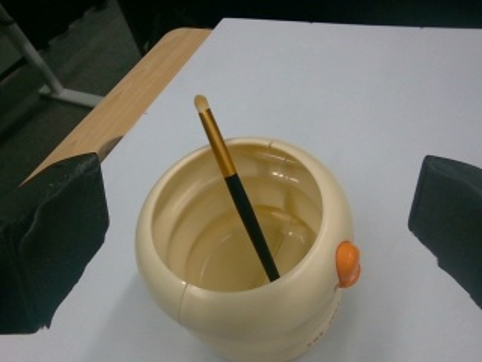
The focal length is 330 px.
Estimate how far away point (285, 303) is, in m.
0.13
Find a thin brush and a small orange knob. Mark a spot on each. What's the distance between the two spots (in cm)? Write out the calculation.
Thin brush: pixel (235, 186), depth ~ 16.9 cm
Small orange knob: pixel (347, 264), depth ~ 13.1 cm
Gap across the image ~ 5.4 cm
Depth gap = 16.9 - 13.1 = 3.8 cm
Straight-line distance = sqrt(gap across the image**2 + depth gap**2) = sqrt(5.4**2 + 3.8**2) = 6.6 cm
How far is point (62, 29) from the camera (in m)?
1.98
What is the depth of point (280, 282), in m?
0.12
